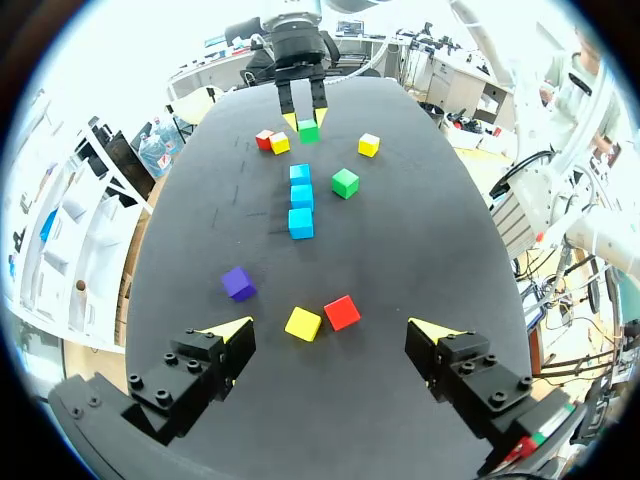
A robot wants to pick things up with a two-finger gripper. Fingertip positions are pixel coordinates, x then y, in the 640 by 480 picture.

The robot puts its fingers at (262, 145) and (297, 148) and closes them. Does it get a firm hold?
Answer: No

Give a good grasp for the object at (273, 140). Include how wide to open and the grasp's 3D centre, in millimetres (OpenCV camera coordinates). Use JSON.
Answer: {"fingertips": [[263, 157], [294, 137]], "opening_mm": 81, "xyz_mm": [-101, -196, 381]}

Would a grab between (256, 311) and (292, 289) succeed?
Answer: No

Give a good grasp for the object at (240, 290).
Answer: [[226, 296], [258, 275]]

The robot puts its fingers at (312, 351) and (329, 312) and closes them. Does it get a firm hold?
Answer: No

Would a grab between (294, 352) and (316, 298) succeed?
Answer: Yes

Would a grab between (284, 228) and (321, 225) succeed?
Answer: Yes

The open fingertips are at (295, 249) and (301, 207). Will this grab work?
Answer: No

